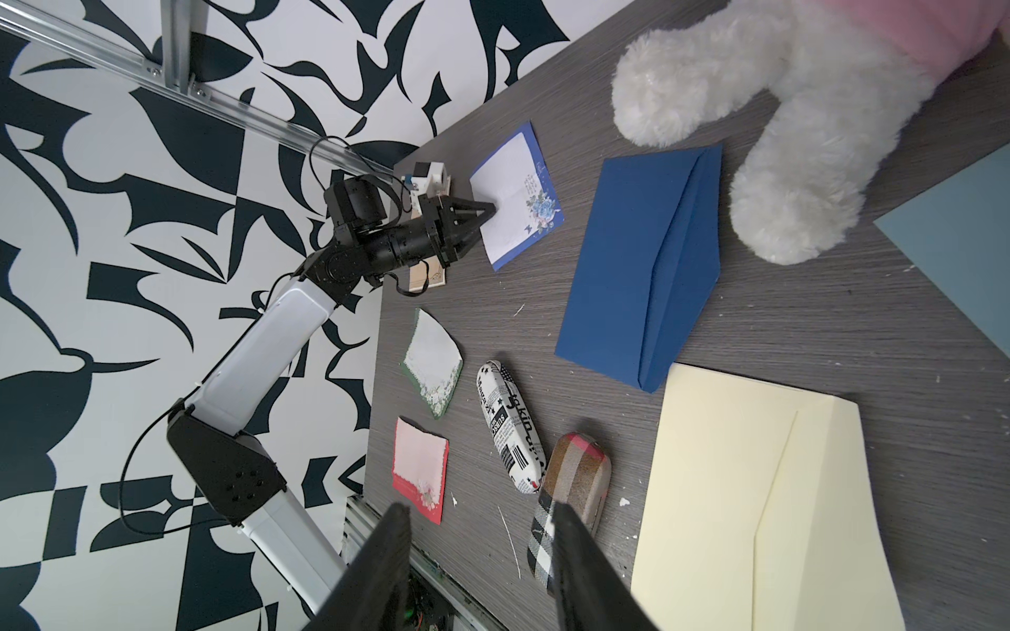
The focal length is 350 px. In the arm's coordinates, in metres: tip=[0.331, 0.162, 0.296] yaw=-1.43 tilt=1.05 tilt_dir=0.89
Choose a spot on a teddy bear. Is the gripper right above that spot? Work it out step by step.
Teddy bear: at (850, 60)
Where the gripper would land: (488, 520)
Error right in the picture: about 0.085 m
Error up in the picture: about 0.214 m
Picture right, in the arm's axes = (cos(yaw), sin(yaw)) = (cos(-1.43), sin(-1.43)) = (0.140, -0.990)
Picture up, in the arm's axes = (-sin(yaw), cos(yaw)) = (0.990, 0.140)
Move = error right * picture right + error up * picture up = 0.085 * (0.140, -0.990) + 0.214 * (0.990, 0.140) = (0.224, -0.054) m
New position = tip + move = (0.331, 0.162) + (0.224, -0.054) = (0.555, 0.108) m
Length of the move = sqrt(0.224^2 + (-0.054)^2) = 0.230 m
Lined up (within 0.02 m)? 0.230 >= 0.02, so no
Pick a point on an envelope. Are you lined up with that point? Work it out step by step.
Envelope: at (759, 553)
Where the gripper would land: (488, 520)
Error right in the picture: about -0.013 m (measured parallel to the ground, though from here the point appears right of the landing spot)
Error up in the picture: about -0.072 m
Picture right, in the arm's axes = (cos(yaw), sin(yaw)) = (cos(-1.43), sin(-1.43)) = (0.140, -0.990)
Picture up, in the arm's axes = (-sin(yaw), cos(yaw)) = (0.990, 0.140)
Move = error right * picture right + error up * picture up = -0.013 * (0.140, -0.990) + (-0.072) * (0.990, 0.140) = (-0.073, 0.003) m
New position = tip + move = (0.331, 0.162) + (-0.073, 0.003) = (0.258, 0.165) m
Length of the move = sqrt((-0.073)^2 + 0.003^2) = 0.073 m
Lined up (within 0.02 m)? 0.073 >= 0.02, so no
